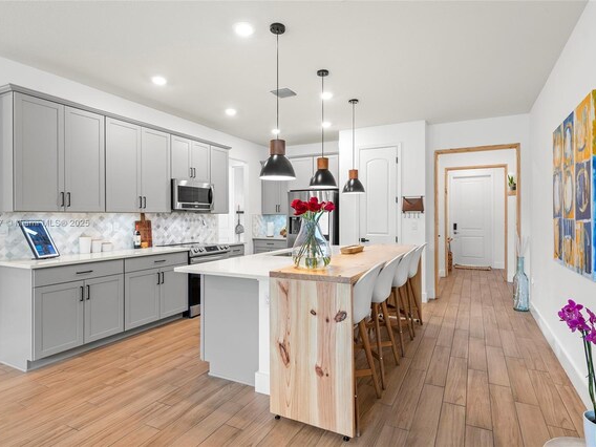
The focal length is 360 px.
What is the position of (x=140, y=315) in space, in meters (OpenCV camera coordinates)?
(-1.71, 0.99, 3.84)

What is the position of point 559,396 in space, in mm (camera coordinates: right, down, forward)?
(1812, 1195, 2527)

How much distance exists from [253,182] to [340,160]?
1.78 metres

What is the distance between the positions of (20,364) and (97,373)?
692 millimetres

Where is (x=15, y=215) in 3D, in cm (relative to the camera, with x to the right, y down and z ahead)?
(-265, -7, 331)

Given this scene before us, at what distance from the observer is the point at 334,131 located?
6.01 metres

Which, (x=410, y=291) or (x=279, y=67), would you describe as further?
(x=410, y=291)

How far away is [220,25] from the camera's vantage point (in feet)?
8.82

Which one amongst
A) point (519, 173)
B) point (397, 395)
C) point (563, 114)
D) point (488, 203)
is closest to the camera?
point (397, 395)

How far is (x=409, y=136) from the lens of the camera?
5478mm

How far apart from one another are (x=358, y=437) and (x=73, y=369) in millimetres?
2397

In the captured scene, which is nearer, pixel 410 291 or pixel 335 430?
pixel 335 430

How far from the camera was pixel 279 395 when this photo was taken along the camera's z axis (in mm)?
2215

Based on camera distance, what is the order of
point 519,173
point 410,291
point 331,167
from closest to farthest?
point 410,291 → point 519,173 → point 331,167

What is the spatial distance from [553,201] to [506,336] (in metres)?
1.48

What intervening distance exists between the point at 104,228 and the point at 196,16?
2709mm

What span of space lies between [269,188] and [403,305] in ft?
12.5

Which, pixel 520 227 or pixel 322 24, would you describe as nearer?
pixel 322 24

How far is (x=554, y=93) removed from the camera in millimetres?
3469

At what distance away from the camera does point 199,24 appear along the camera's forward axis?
267 cm

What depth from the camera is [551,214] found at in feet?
11.3

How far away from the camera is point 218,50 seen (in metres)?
3.08

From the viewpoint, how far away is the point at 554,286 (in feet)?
11.1
